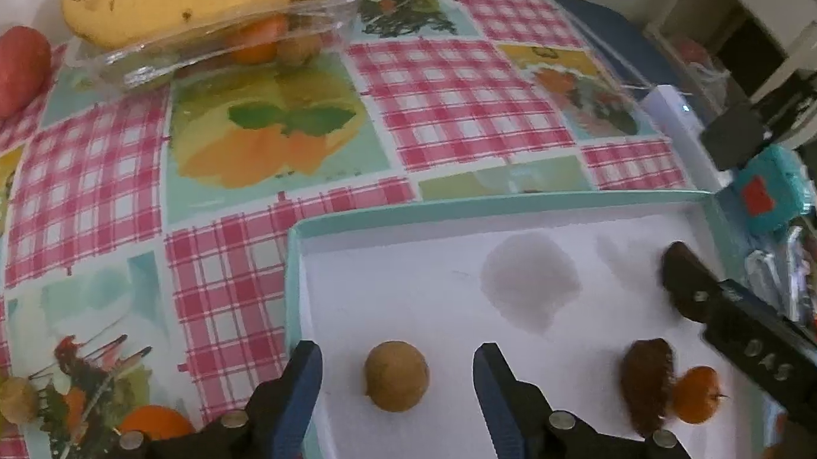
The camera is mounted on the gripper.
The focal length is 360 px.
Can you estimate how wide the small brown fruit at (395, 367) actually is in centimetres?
2.5 cm, roughly.
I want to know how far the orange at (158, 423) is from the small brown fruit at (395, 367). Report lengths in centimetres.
Around 9.5 cm.
